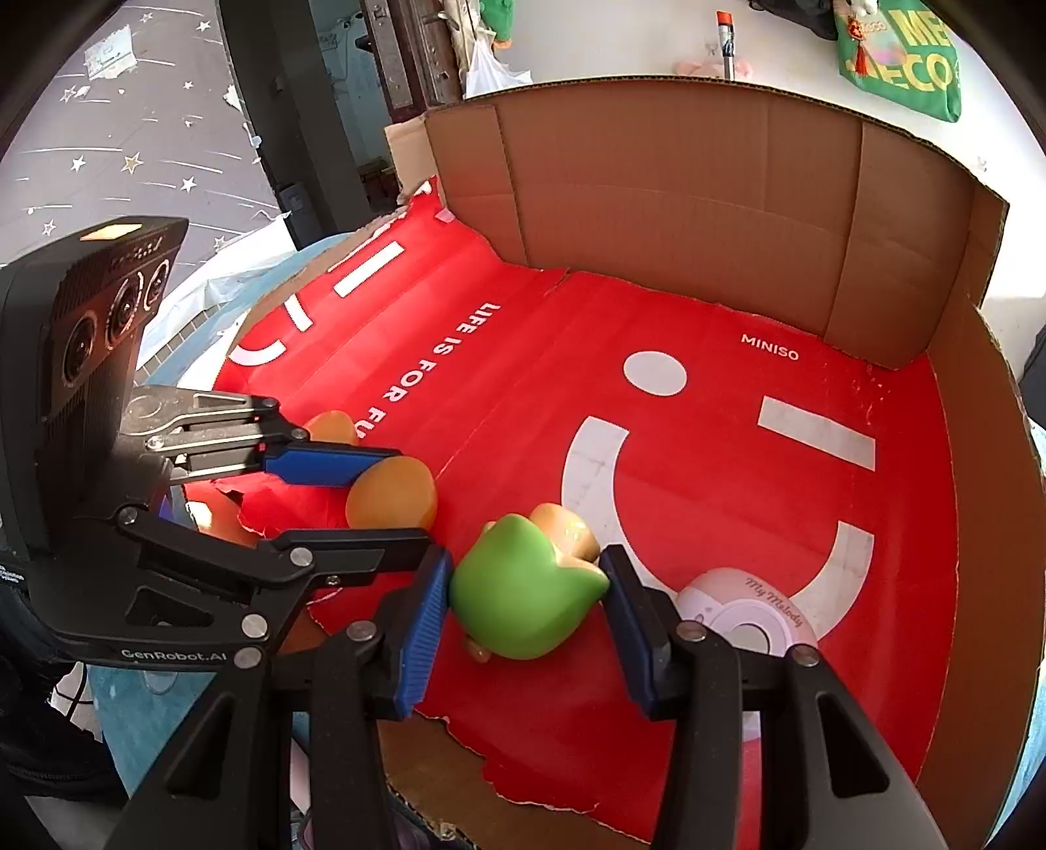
**Question:** Nearer to camera: the pink round gadget, or the cardboard box?
**Answer:** the pink round gadget

**Question:** How wide should I open the fingers to get around the green-and-orange plastic toy, in mm?
**Answer:** approximately 45 millimeters

